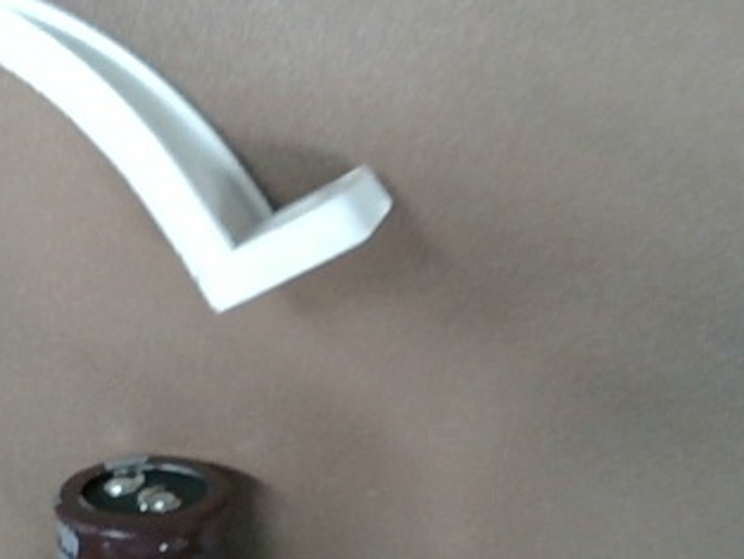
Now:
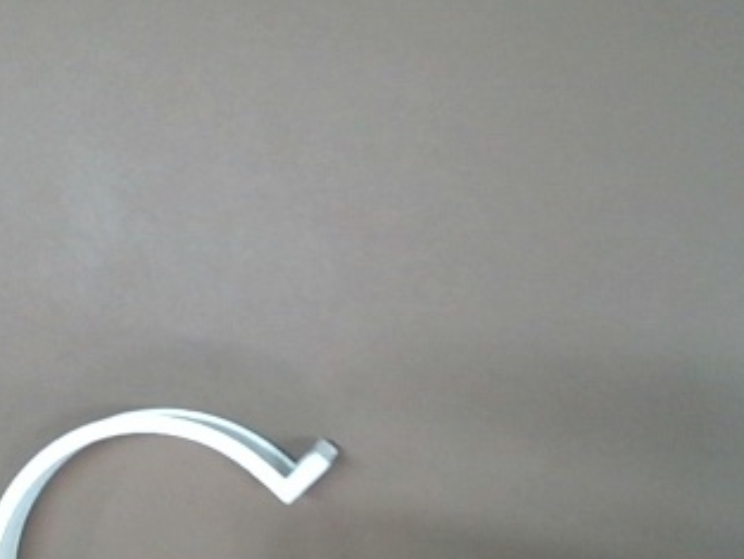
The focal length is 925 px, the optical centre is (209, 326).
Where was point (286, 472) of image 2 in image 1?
[243, 229]
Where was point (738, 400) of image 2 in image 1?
out of view
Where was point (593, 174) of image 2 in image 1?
out of view
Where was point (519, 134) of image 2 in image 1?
out of view
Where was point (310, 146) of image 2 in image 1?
out of view
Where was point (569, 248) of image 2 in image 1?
out of view
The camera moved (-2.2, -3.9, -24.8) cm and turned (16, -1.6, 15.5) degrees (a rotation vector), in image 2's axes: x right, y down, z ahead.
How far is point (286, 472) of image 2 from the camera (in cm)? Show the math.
In image 1: (243, 229)
Lens distortion: small
Without the rotation = (243, 229) rotated by (-16, 1.6, -15.5) degrees = (277, 477)
Disparity in x = 277 - 286 = -9 px, too small to triangulate
Depth by eye ≈ 38.6 cm
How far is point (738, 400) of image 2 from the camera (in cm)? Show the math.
In image 1: out of view, so can't triangulate
Depth by eye ≈ 36.3 cm
